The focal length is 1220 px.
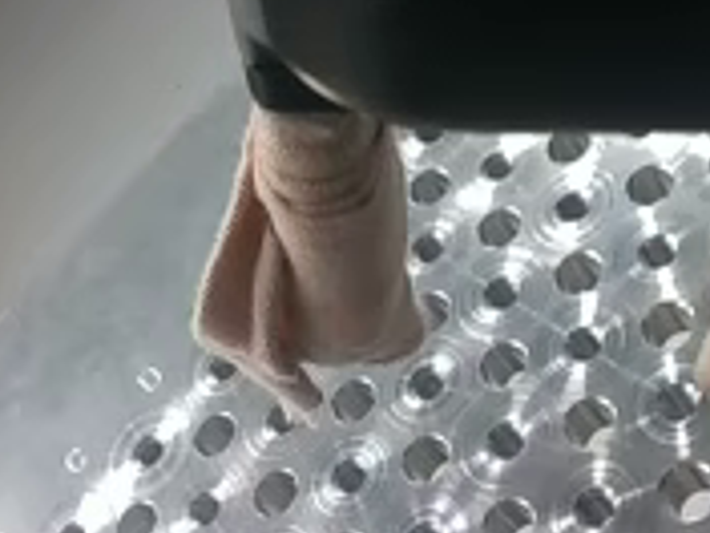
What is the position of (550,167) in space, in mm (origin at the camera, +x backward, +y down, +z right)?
(-220, -18, 35)

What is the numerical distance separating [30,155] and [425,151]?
1.404 m

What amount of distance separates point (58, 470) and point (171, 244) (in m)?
0.050

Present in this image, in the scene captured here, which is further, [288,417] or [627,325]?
[288,417]

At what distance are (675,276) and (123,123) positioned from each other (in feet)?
4.518

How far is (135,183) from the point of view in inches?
10.90

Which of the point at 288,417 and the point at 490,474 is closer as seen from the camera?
the point at 490,474

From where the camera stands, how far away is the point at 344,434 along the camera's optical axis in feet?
0.692

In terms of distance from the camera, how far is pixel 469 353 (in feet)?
0.678

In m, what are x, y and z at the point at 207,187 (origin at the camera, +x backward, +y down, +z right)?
(-0.264, -0.017, -0.031)

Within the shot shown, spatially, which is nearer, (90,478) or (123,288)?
(90,478)

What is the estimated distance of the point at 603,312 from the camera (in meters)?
0.197

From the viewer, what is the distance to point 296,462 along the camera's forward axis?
21.3 cm

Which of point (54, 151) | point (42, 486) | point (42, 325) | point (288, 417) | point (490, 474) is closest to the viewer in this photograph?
point (490, 474)

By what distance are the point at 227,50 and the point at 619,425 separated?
1351 mm

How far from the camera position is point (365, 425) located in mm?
210

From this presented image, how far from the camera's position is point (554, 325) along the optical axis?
7.92 inches

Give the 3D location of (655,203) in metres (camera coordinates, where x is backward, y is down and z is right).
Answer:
(-0.204, -0.011, 0.051)

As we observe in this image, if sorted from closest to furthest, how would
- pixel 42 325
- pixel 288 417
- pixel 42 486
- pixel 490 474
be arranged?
pixel 490 474, pixel 288 417, pixel 42 486, pixel 42 325

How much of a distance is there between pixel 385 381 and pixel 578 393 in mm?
37

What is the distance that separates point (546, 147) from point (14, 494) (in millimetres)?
121

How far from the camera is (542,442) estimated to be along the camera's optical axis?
19.0cm

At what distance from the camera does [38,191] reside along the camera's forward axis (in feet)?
5.013
